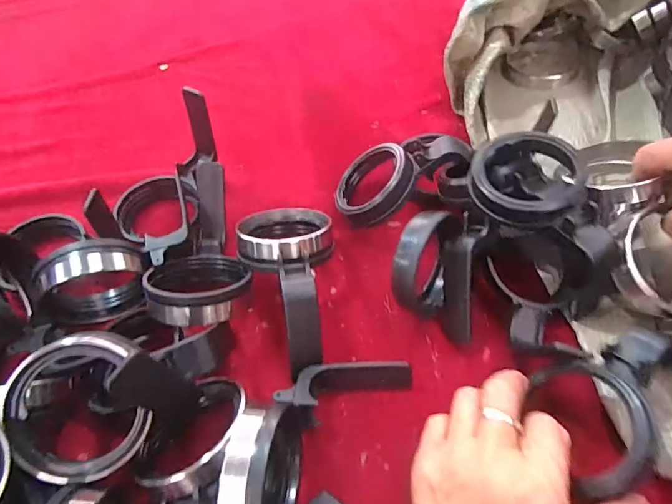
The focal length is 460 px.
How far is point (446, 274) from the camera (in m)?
0.285
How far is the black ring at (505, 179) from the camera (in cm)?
30.2
